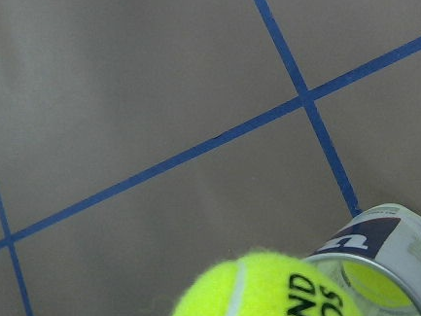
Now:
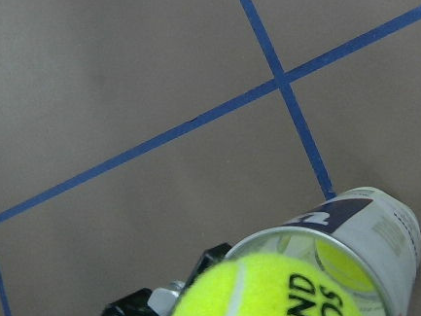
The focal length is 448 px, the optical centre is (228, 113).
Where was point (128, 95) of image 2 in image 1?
[152, 112]
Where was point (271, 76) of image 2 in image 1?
[295, 93]
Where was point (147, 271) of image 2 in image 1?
[172, 286]
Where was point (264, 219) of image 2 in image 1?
[290, 235]
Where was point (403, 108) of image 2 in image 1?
out of view
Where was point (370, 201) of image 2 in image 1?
[399, 220]
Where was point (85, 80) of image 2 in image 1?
[109, 97]
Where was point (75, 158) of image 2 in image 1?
[99, 173]
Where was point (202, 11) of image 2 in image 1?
[226, 30]
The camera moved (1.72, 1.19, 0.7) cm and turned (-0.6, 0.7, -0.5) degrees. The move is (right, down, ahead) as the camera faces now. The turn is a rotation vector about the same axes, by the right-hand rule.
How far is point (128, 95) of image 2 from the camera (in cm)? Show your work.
In image 1: (152, 112)
Lens distortion: small
Without the rotation = (152, 112) rotated by (0.6, -0.7, 0.5) degrees = (146, 107)
Parallax in x = 146 − 128 = 18 px
Pixels from centre = 146 − 228 = -82 px
Depth = (focal length × move right − pixels from centre × move ahead) / parallax = (448 × 1.72 − (-82) × 0.7) / 18 = (770.56 − (-57.4)) / 18 = 827.96 / 18 = 46.0 cm
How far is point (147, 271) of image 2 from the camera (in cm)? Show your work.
In image 1: (172, 286)
Lens distortion: small
Without the rotation = (172, 286) rotated by (0.6, -0.7, 0.5) degrees = (165, 280)
Parallax in x = 165 − 147 = 18 px
Pixels from centre = 165 − 228 = -63 px
Depth = (focal length × move right − pixels from centre × move ahead) / parallax = (448 × 1.72 − (-63) × 0.7) / 18 = (770.56 − (-44.1)) / 18 = 814.66 / 18 = 45.3 cm
